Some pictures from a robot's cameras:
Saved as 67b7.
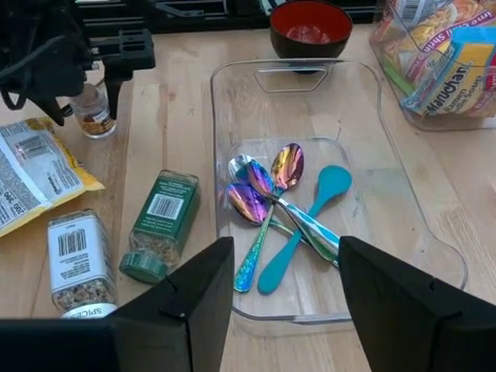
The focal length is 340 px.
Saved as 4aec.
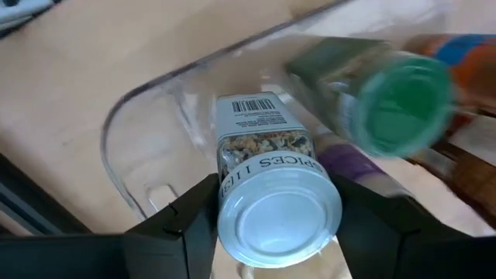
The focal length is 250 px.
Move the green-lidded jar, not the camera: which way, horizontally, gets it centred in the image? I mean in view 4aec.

Left.

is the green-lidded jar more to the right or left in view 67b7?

Left.

